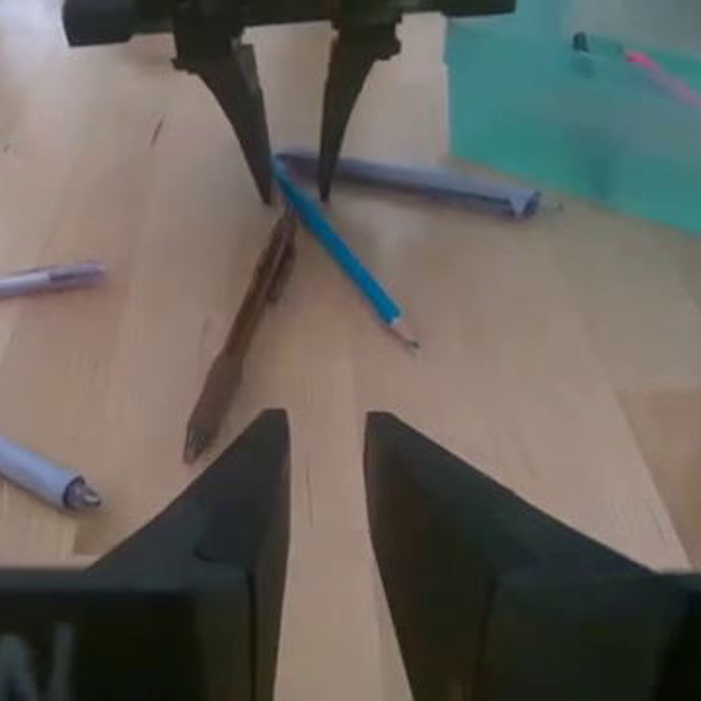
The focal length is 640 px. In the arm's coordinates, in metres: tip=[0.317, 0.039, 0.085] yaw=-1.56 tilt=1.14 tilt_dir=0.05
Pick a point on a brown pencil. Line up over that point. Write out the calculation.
Brown pencil: pixel (244, 333)
Going straight down, the gripper lands at: (332, 653)
Gap right in the picture ≈ -0.027 m
Gap up in the picture ≈ 0.120 m
Picture right, in the arm's axes = (cos(yaw), sin(yaw)) = (cos(-1.56), sin(-1.56)) = (0.011, -1.000)
Picture up, in the arm's axes = (-sin(yaw), cos(yaw)) = (1.000, 0.011)
Move = gap right × picture right + gap up × picture up = -0.027 × (0.011, -1.000) + 0.120 × (1.000, 0.011) = (0.120, 0.028) m
Goal = tip + move = (0.317, 0.039) + (0.120, 0.028) = (0.437, 0.067) m
Distance to move = √(0.120² + 0.028²) = 0.123 m
Already lined up (within 0.02 m)? 0.123 ≥ 0.02, so no
